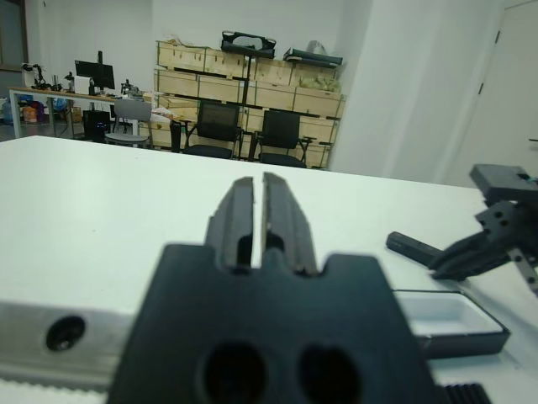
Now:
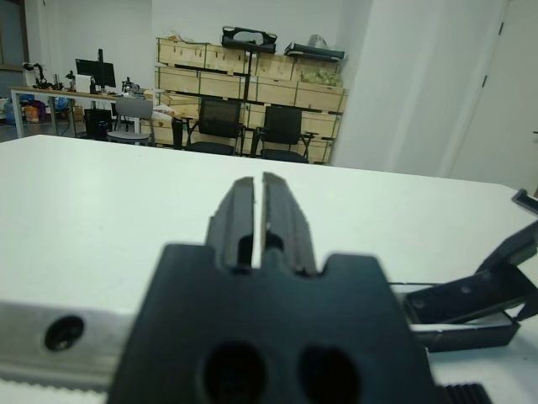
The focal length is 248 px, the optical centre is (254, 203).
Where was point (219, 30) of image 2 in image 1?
[219, 35]
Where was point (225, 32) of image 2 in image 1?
[225, 36]
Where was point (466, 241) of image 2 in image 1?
hidden
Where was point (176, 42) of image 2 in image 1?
[175, 45]
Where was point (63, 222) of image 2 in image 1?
[55, 224]
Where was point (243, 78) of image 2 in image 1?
[242, 82]
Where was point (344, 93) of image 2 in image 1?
[342, 98]
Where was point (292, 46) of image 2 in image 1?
[290, 52]
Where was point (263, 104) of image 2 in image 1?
[262, 108]
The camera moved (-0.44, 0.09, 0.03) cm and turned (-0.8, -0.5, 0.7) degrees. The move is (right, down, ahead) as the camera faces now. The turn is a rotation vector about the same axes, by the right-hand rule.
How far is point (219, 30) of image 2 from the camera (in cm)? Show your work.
Same point in image 1: (219, 35)
Lens distortion: small
With the camera's turn undone = (219, 35) rotated by (0.8, 0.5, -0.7) degrees = (219, 31)
Parallax in y = 31 − 30 = 1 px, too small to triangulate
Estimated depth ≈ 297.2 cm
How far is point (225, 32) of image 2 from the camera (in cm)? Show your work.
Same point in image 1: (225, 36)
Lens distortion: small
With the camera's turn undone = (225, 36) rotated by (0.8, 0.5, -0.7) degrees = (225, 31)
Parallax in y = 31 − 32 = -1 px, too small to triangulate
Estimated depth ≈ 280.2 cm
